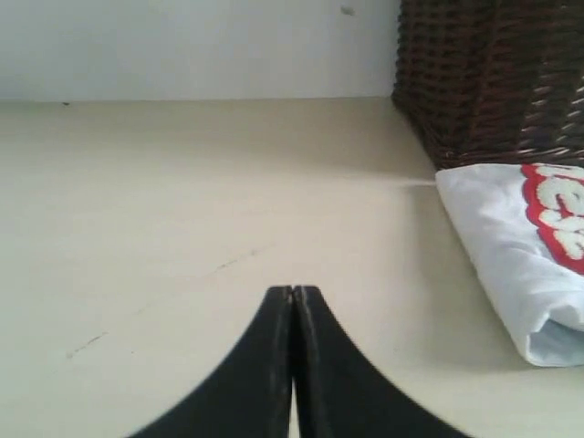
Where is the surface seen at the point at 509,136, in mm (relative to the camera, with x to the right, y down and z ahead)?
(222, -63, 459)

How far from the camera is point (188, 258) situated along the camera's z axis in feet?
1.264

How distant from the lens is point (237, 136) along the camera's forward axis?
1.884ft

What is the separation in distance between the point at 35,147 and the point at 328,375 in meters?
0.572

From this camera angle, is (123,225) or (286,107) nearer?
(123,225)

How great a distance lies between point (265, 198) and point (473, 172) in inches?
8.12

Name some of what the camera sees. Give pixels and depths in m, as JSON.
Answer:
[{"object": "shirt", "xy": [511, 265], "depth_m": 0.324}]

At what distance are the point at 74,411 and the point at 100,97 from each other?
492 millimetres

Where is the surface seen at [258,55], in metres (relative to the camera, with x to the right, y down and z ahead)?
(-0.045, -0.203, 0.636)

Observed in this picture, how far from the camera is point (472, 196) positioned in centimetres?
41.2

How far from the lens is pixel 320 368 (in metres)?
0.078

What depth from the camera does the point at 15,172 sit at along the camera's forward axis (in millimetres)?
496

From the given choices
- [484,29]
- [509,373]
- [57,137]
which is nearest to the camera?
[509,373]

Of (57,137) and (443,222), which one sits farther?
(57,137)

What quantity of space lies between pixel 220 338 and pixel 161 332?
4.2 cm

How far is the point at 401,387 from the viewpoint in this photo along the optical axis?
28.8 cm

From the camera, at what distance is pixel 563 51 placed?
1.335ft

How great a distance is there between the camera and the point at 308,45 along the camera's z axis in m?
0.633
